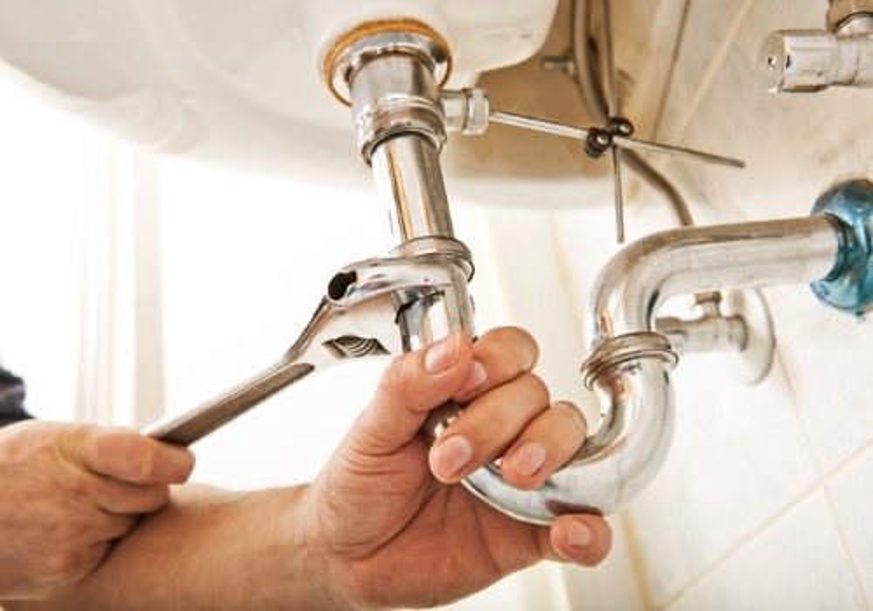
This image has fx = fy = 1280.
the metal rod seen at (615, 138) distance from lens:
666 millimeters.
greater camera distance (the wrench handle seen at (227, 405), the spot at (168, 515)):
The spot at (168, 515).
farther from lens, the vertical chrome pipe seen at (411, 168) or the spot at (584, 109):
The spot at (584, 109).
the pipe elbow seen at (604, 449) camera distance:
519 millimeters.
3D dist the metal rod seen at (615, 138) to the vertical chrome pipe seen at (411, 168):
153 millimeters.
